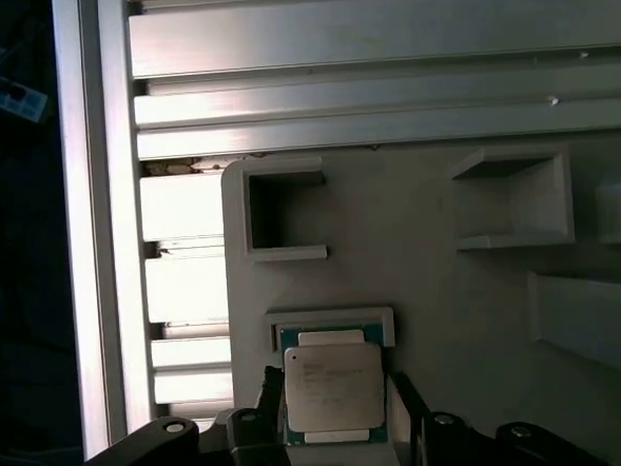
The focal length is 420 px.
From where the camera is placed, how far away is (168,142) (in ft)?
0.68

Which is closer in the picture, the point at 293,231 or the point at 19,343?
the point at 293,231

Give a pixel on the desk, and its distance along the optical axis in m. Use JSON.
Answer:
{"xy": [348, 50], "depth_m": 0.205}

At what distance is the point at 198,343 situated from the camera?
0.20 meters

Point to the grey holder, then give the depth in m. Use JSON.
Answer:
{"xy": [516, 240], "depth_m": 0.155}

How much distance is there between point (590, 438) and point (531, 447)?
0.14m

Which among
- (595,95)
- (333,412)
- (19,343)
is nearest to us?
(333,412)

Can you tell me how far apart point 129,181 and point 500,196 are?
0.18 metres

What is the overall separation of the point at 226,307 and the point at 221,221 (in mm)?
42

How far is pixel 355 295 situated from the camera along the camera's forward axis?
0.640 feet

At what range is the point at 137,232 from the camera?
0.20m

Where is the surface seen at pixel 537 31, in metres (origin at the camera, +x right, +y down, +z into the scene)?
(0.110, -0.098, 0.202)

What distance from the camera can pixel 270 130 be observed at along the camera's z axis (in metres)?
0.20

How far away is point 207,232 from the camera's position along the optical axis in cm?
20.5

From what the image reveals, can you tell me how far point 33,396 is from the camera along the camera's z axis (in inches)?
41.23

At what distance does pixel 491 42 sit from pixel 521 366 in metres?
0.16

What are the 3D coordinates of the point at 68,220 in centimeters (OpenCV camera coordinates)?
(-12.0, -0.6, 20.7)

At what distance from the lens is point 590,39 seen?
0.20 meters

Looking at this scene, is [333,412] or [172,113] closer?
[333,412]

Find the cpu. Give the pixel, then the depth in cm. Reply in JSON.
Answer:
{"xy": [332, 387], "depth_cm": 17.9}
